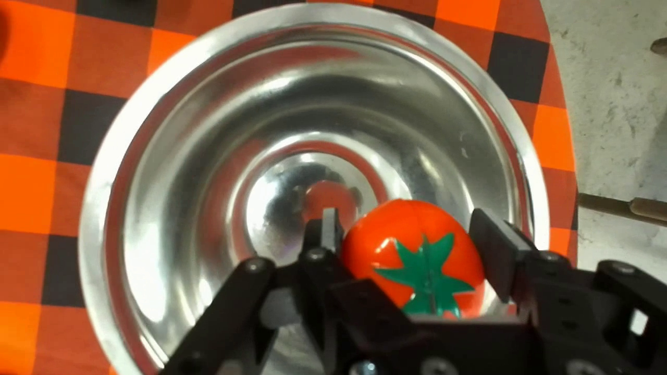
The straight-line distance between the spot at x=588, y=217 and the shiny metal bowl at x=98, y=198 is 125.5 centimeters.
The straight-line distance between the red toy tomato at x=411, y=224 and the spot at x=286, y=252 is 9.7 centimeters.
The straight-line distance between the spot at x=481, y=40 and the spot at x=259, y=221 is 17.7 centimeters.
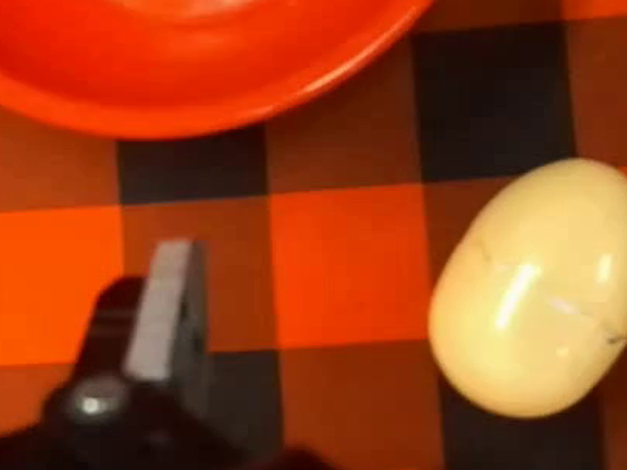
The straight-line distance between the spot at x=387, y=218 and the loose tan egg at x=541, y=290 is 5.7 centimeters.
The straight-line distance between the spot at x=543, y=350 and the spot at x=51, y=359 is 13.0 centimeters.
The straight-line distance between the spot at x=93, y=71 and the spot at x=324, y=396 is 10.2 centimeters.
